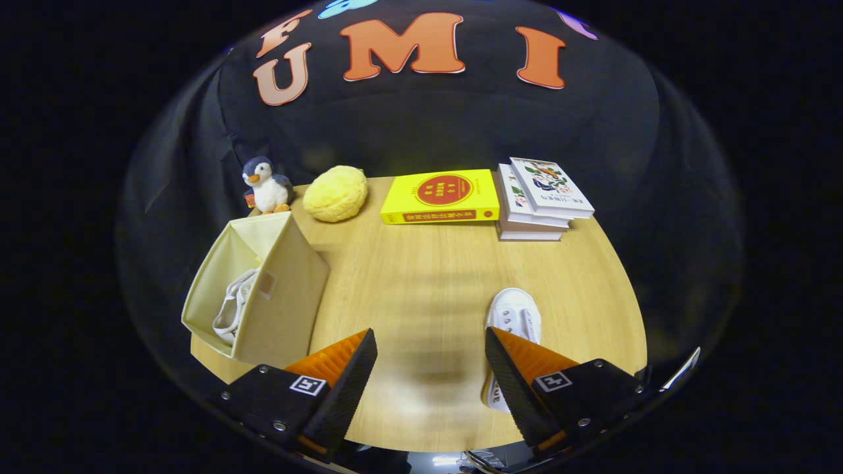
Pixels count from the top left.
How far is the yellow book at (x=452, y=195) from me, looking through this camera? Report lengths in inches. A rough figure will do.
The yellow book at (x=452, y=195) lies at roughly 18in from the camera.

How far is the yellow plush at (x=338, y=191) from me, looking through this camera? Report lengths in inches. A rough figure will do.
The yellow plush at (x=338, y=191) lies at roughly 18in from the camera.

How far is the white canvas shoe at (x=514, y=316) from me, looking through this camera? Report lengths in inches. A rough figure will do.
The white canvas shoe at (x=514, y=316) lies at roughly 11in from the camera.

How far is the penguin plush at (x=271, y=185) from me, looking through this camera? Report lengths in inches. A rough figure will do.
The penguin plush at (x=271, y=185) lies at roughly 20in from the camera.

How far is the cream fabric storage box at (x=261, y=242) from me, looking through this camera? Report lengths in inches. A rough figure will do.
The cream fabric storage box at (x=261, y=242) lies at roughly 14in from the camera.

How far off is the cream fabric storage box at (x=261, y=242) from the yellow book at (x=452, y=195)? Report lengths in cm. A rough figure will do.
The vector from the yellow book at (x=452, y=195) to the cream fabric storage box at (x=261, y=242) has a length of 43cm.

